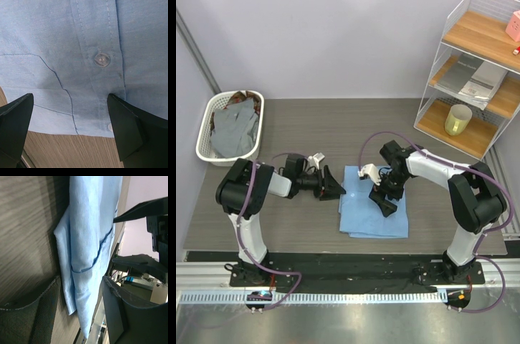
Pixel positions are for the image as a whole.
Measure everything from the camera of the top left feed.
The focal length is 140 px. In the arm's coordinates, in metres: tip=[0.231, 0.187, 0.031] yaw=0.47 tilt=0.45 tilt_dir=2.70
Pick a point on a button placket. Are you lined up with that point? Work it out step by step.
Button placket: pixel (102, 59)
Going straight down, the gripper lands at: (72, 91)
Error right in the picture ≈ 0.028 m
Error up in the picture ≈ 0.042 m
Picture right, in the arm's axes = (cos(yaw), sin(yaw)) = (cos(0.47), sin(0.47)) = (0.892, 0.453)
Picture up, in the arm's axes = (-sin(yaw), cos(yaw)) = (-0.453, 0.892)
Move = error right × picture right + error up × picture up = 0.028 × (0.892, 0.453) + 0.042 × (-0.453, 0.892) = (0.006, 0.050) m
Target = tip + move = (0.231, 0.187) + (0.006, 0.050) = (0.237, 0.237) m
Length of the move = √(0.006² + 0.050²) = 0.050 m
Lined up (within 0.02 m)? 0.050 ≥ 0.02, so no
